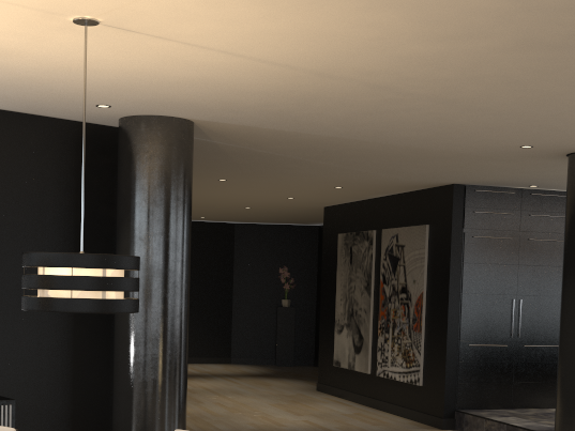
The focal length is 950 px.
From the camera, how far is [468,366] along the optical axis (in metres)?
10.6

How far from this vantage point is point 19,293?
6.70 metres

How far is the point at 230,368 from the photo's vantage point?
56.4ft

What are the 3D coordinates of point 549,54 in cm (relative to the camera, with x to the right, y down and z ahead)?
(128, -78, 486)

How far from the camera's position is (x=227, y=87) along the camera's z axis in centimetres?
579

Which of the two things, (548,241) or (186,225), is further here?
(548,241)

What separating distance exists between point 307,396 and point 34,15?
9618 mm

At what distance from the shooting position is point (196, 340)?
58.8 feet

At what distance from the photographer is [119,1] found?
411 cm

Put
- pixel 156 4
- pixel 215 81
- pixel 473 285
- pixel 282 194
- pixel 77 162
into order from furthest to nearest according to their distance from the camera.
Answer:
pixel 282 194, pixel 473 285, pixel 77 162, pixel 215 81, pixel 156 4

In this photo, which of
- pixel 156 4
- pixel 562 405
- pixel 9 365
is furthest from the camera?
pixel 562 405

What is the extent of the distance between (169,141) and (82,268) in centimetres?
278

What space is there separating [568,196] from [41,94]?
448 cm

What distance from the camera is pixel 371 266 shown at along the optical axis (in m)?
12.4

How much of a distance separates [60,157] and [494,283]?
5.60 m

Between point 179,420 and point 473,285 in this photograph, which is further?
point 473,285

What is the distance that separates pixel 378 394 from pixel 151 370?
5.89 meters

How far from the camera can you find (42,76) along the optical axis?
5.60 meters

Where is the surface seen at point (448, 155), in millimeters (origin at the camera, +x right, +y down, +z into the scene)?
(1398, -509, 8488)

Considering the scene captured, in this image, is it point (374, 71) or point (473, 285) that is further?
point (473, 285)

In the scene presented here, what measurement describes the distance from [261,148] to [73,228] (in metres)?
1.98

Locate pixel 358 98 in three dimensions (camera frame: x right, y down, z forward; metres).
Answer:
(0.44, -0.71, 6.07)

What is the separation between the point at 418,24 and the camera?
4.37 m
